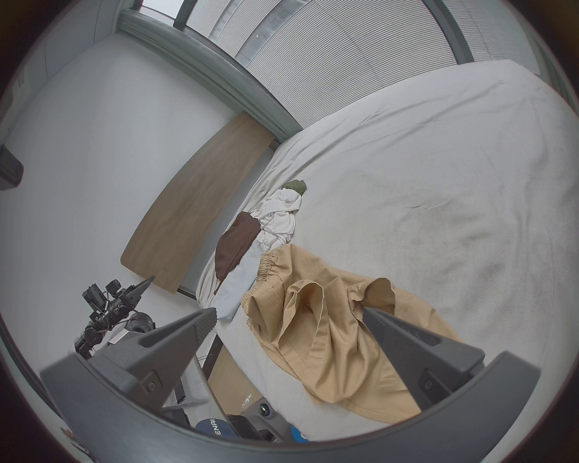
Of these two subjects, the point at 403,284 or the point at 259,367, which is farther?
the point at 259,367

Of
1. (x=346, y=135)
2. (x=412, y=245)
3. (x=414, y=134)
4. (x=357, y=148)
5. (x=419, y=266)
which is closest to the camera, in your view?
(x=419, y=266)

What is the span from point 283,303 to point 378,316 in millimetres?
235

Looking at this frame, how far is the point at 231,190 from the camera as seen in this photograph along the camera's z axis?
1064mm

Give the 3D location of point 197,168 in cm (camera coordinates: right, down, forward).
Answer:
(-62.5, -43.5, 92.5)

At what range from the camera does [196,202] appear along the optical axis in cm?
91.5

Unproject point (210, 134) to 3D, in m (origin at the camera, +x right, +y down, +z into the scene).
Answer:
(-0.629, -0.781, 1.045)

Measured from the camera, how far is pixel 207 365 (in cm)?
92.6

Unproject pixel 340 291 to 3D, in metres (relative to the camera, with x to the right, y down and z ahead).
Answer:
(0.075, 0.086, 0.214)

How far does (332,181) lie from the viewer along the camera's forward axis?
473 mm

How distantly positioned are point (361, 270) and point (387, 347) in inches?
8.65

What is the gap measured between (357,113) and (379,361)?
95.0cm

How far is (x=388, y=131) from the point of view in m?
0.40

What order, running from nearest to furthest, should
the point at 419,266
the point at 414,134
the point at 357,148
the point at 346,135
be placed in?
the point at 419,266, the point at 414,134, the point at 357,148, the point at 346,135

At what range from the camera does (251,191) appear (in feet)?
3.47

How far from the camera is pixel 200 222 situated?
922 mm

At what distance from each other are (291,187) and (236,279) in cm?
39.5

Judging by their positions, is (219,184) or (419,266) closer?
(419,266)

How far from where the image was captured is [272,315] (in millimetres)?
269

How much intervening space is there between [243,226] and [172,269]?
58.0cm

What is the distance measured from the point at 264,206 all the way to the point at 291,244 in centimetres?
28.6

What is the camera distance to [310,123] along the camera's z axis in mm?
1202

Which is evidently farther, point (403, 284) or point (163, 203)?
point (163, 203)
